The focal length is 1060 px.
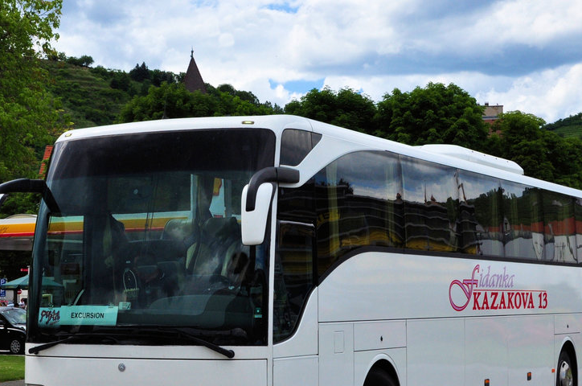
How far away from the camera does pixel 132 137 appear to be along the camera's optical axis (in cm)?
949

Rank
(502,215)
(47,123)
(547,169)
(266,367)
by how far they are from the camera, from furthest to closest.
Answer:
(547,169) → (47,123) → (502,215) → (266,367)

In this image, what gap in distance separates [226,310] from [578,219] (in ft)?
31.6

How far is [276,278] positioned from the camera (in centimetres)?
884

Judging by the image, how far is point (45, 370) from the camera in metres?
9.09

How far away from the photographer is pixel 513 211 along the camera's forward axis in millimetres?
14255

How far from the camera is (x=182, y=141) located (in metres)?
9.29

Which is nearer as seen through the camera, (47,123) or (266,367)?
(266,367)

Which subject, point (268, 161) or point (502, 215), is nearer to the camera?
point (268, 161)

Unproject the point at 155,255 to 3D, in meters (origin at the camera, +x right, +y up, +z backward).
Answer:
(-1.12, -0.52, -8.76)

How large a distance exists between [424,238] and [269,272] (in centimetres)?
329

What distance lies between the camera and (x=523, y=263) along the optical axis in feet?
47.1

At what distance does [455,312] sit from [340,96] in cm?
4319

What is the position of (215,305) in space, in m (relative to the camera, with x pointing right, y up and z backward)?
(-0.62, -0.92, -8.62)

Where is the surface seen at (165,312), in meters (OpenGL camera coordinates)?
(-1.03, -0.98, -8.66)

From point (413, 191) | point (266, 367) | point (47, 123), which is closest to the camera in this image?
point (266, 367)

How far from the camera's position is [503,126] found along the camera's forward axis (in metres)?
57.3

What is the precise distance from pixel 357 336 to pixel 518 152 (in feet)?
156

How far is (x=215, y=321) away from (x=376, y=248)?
2.47m

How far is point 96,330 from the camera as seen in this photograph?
884 cm

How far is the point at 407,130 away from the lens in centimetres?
5358

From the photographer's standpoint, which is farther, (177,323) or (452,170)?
(452,170)

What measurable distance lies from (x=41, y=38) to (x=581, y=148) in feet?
136
